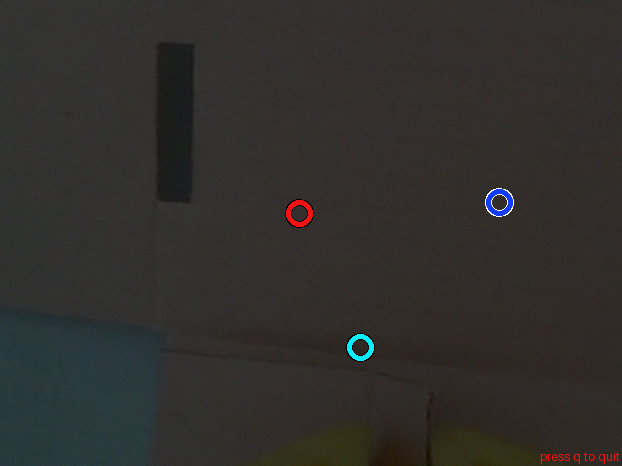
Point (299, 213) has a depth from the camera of 0.106 m.
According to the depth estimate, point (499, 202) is 0.099 m from the camera.
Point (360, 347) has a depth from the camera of 0.107 m.
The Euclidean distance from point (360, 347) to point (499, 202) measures 0.026 m.
